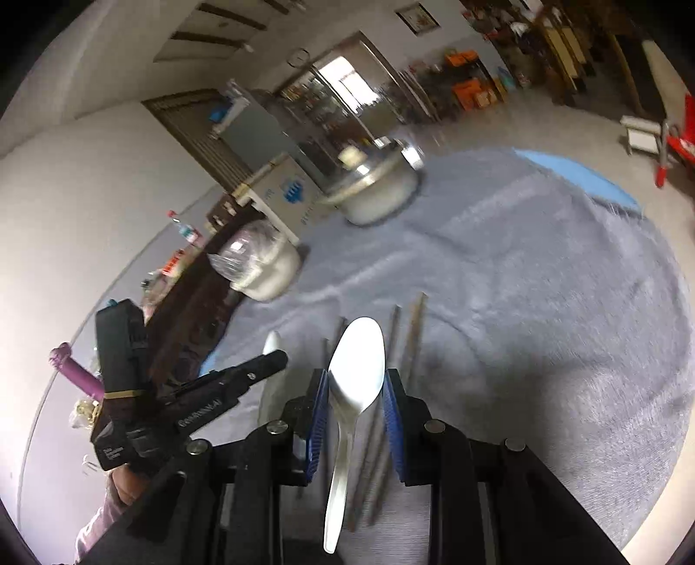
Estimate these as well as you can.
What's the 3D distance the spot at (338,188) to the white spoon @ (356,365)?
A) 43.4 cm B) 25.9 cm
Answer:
A
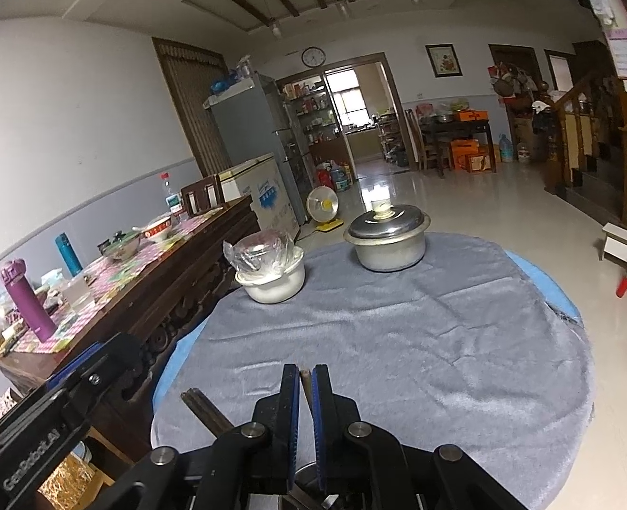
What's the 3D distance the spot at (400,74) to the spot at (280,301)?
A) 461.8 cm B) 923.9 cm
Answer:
A
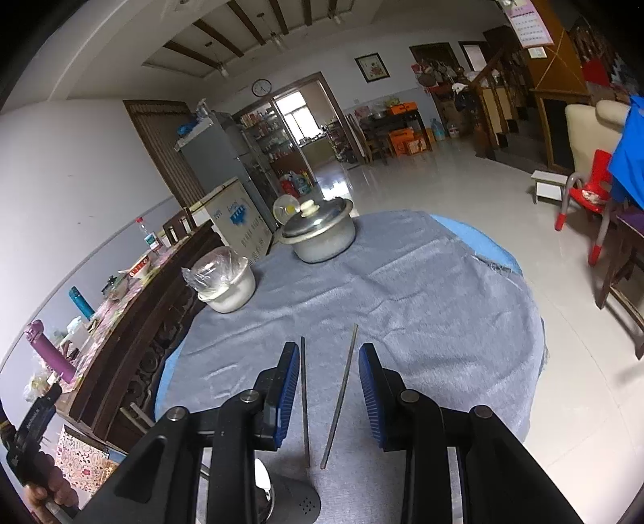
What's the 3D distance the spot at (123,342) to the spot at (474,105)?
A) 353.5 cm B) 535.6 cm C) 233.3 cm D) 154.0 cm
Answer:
A
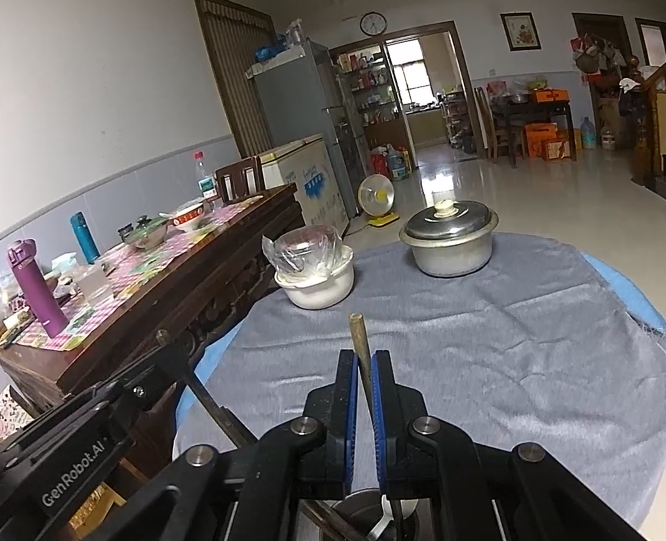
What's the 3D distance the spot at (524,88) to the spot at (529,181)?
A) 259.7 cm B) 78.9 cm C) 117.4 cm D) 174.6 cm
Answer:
D
